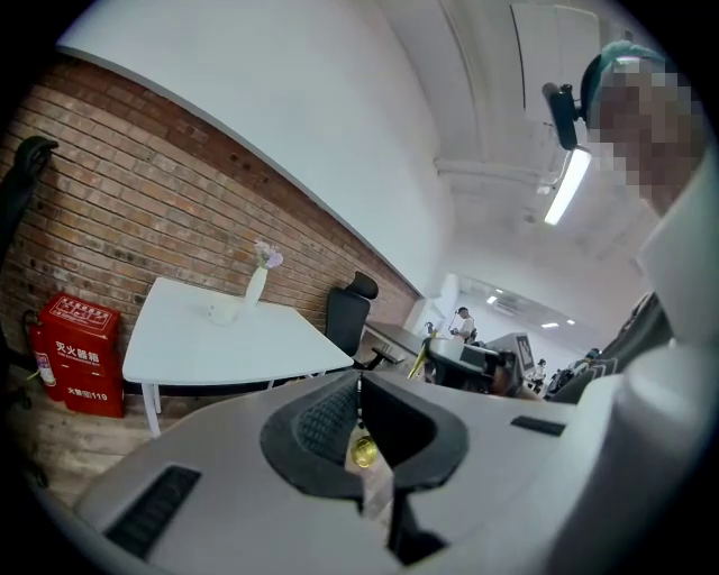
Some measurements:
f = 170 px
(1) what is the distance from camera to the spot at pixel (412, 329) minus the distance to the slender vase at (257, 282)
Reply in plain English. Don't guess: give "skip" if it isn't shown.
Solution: I'd say 93.0 in.
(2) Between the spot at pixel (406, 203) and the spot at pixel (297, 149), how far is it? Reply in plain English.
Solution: Approximately 45.9 in.
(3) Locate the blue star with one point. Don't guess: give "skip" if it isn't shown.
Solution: skip
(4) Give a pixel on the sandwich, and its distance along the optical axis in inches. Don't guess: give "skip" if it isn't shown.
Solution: skip
